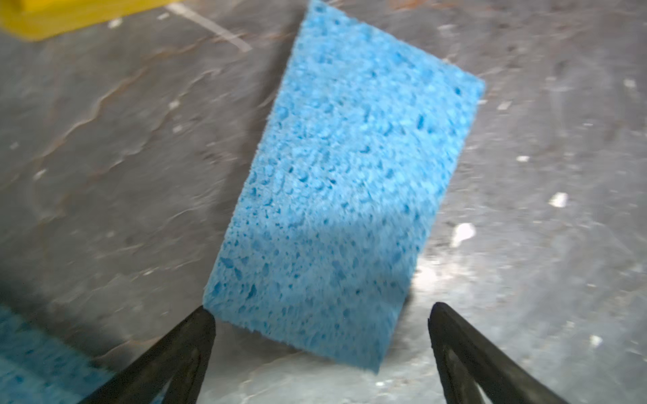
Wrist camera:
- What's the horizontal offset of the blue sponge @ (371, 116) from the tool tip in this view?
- Right by 0.7 inches.
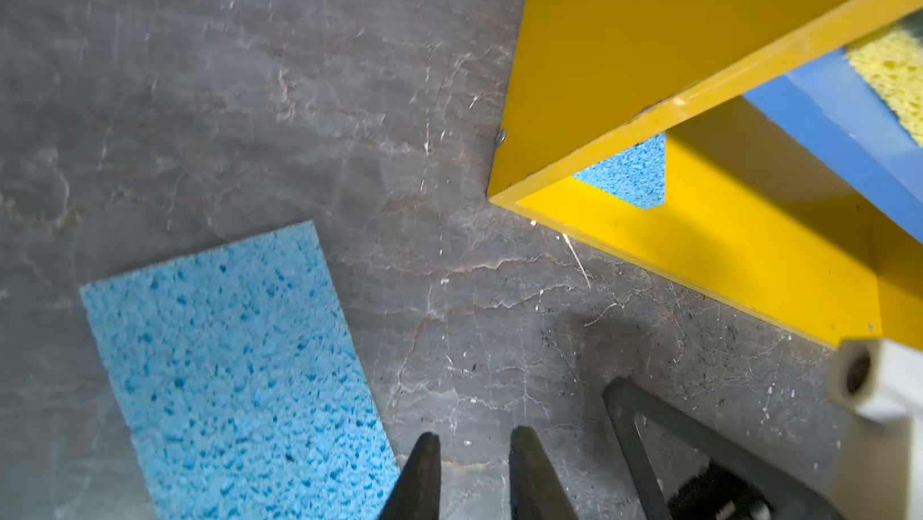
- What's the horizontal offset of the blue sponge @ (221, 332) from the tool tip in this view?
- Left by 3.8 inches.
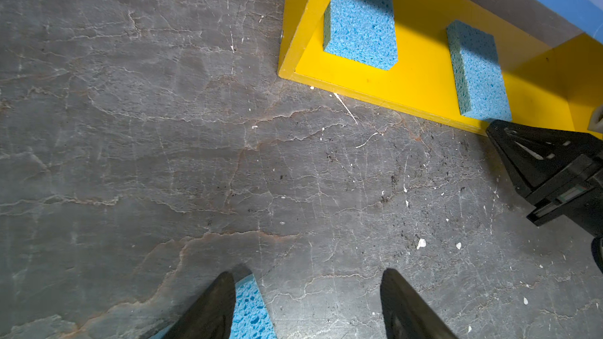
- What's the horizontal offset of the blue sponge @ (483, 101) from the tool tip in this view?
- Right by 8.1 inches.
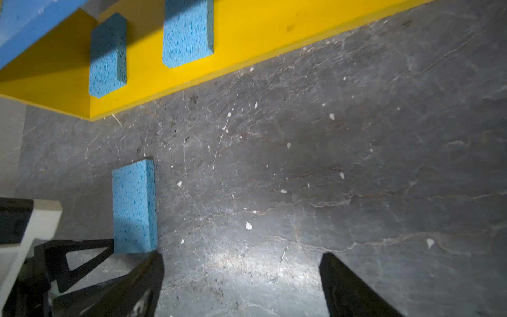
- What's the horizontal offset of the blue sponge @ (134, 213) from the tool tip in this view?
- Left by 6.3 inches.
